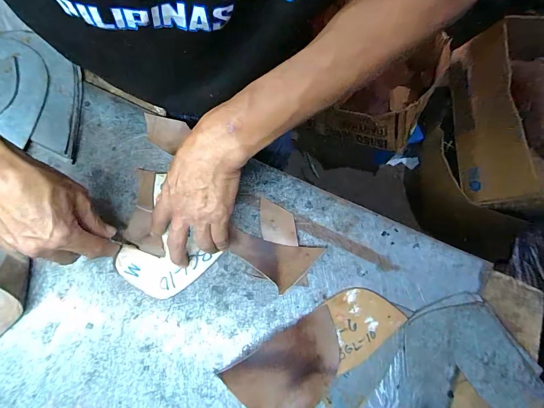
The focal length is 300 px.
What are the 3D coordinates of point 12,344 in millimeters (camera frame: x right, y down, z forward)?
(-291, 157, 322)

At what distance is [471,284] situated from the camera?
0.384 metres

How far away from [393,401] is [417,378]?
0.036m

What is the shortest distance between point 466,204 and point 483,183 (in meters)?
0.106

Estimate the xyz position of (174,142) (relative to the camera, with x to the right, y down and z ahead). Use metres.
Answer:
(-0.133, -0.084, 0.391)

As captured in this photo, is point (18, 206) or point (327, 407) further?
point (327, 407)

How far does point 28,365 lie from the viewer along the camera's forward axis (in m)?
0.319

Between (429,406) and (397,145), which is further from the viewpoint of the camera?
(397,145)

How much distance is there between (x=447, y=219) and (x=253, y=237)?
3.979ft

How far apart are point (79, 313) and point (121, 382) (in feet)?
0.294

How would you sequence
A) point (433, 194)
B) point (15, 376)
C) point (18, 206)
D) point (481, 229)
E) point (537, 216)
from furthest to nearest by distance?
point (433, 194) → point (481, 229) → point (537, 216) → point (15, 376) → point (18, 206)

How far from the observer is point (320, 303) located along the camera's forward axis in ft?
1.199

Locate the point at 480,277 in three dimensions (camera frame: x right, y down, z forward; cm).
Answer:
(25.2, 8.9, 38.8)

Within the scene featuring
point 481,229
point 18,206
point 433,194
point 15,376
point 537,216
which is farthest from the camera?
point 433,194

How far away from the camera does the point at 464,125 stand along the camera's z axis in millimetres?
1223

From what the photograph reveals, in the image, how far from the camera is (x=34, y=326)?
32.8 cm

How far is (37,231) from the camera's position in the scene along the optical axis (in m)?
0.250

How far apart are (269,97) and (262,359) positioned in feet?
0.917

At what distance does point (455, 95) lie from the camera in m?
1.271

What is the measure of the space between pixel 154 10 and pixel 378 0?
17.1cm

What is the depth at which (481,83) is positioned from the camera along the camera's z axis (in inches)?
45.86

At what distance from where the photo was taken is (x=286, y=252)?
366 millimetres
